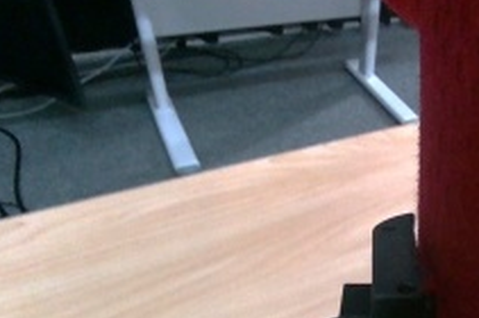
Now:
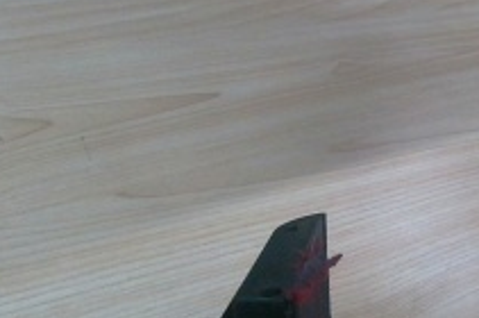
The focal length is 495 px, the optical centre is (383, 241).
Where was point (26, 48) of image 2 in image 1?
out of view
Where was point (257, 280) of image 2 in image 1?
on the gripper
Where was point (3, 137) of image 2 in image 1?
out of view
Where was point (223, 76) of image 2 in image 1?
out of view
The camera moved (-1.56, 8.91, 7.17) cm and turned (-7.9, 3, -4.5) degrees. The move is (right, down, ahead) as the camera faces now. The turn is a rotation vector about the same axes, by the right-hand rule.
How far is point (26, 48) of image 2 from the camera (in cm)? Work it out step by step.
Match in image 1: out of view, so can't triangulate
Depth ~ 23.4 cm
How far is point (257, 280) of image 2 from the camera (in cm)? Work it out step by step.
Match in image 1: it moves with the camera, so can't triangulate
Depth ~ 8.2 cm
